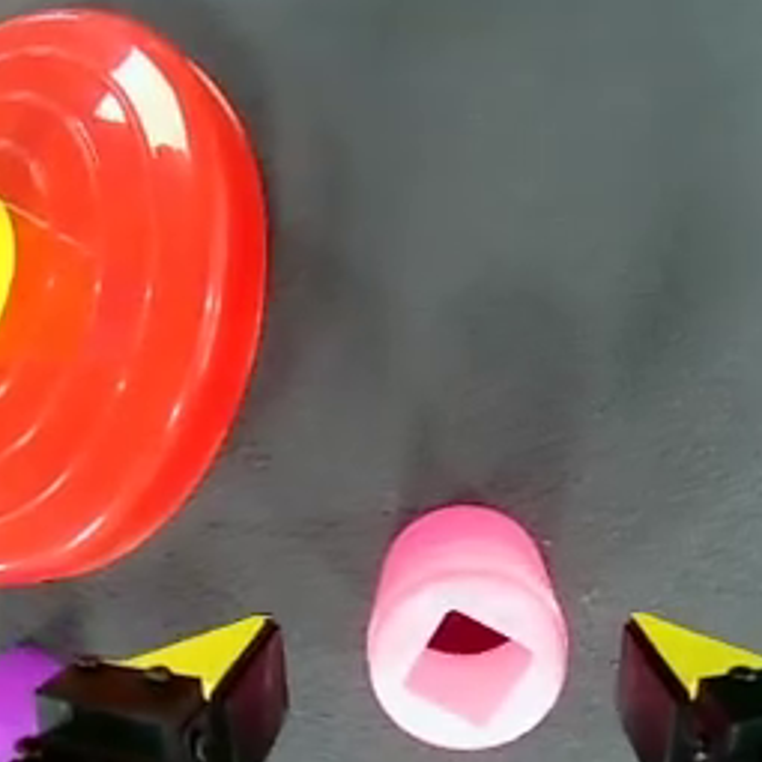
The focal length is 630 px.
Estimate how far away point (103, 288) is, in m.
0.129
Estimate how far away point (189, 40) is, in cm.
15.3
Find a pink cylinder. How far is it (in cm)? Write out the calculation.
Position in the image: (464, 629)
Endpoints: (372, 627), (563, 627)
Apparent size = 563 − 372 = 191 px
Actual size ≈ 3.1 cm
Depth = focal length × actual size ÷ apparent size = 630 × 3.1 ÷ 191 = 10.2 cm
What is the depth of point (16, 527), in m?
0.127
